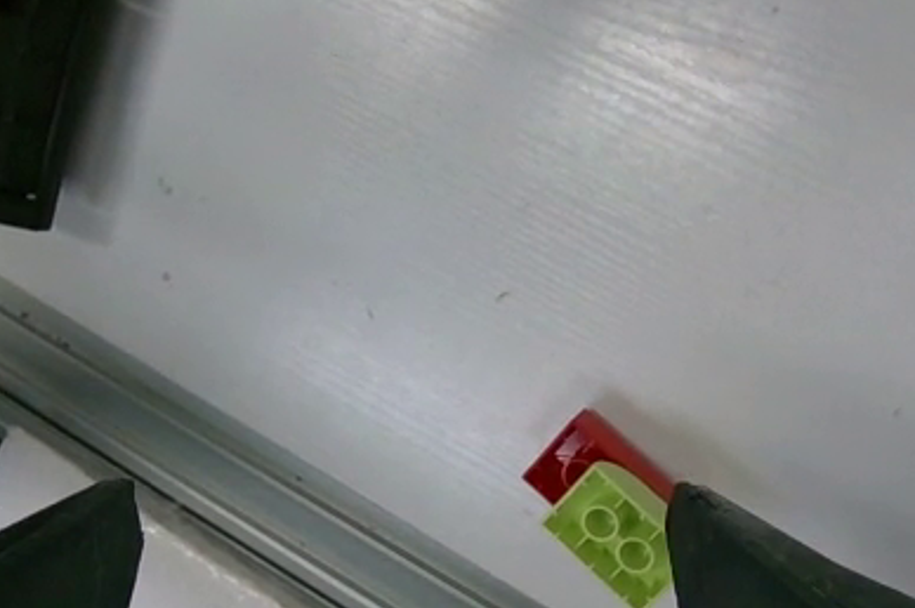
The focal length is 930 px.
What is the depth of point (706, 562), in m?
0.128
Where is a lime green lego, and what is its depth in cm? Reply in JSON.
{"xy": [611, 519], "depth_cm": 32.4}
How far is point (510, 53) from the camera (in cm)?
34.0
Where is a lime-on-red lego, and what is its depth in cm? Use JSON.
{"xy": [590, 439], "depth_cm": 34.1}
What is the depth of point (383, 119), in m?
0.365
